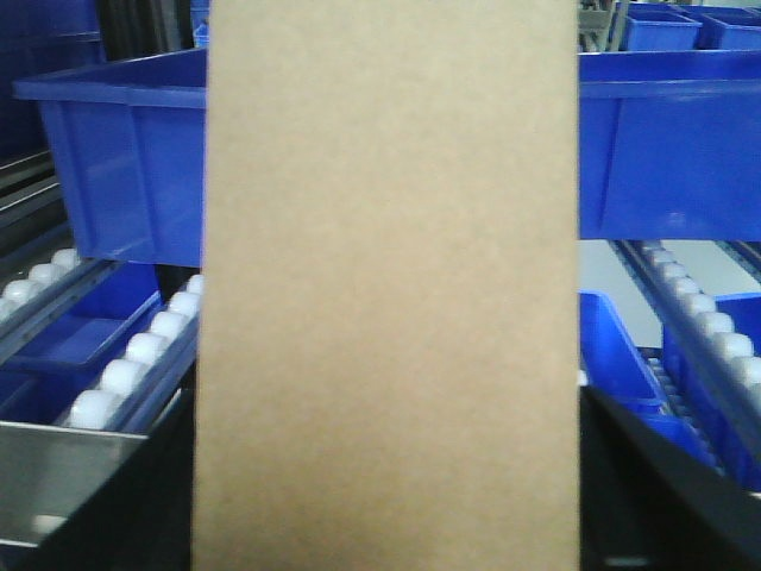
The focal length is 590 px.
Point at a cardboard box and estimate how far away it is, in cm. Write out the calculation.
Location: (388, 286)
Endpoints: (206, 285), (577, 285)
Apparent size = 577 − 206 = 371 px
Real size ≈ 4.9 cm
Depth = focal length × real size / apparent size = 590 × 4.9 / 371 = 7.8 cm
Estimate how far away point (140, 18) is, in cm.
82.8
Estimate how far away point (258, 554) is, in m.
0.08
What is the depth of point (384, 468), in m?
0.08
